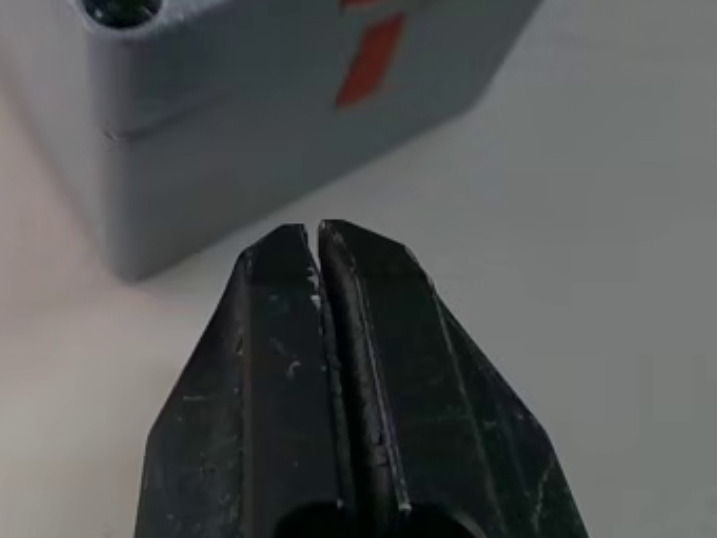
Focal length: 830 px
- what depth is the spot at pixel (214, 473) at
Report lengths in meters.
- About 0.061 meters.
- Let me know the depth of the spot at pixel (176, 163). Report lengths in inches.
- 4.2 inches.
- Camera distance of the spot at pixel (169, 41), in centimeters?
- Depth: 8.0 centimeters.
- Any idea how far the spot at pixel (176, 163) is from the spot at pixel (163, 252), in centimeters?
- Just about 2.5 centimeters.
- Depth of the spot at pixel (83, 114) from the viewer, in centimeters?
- It's 9.7 centimeters away.
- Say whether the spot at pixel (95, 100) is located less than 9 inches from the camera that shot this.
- yes
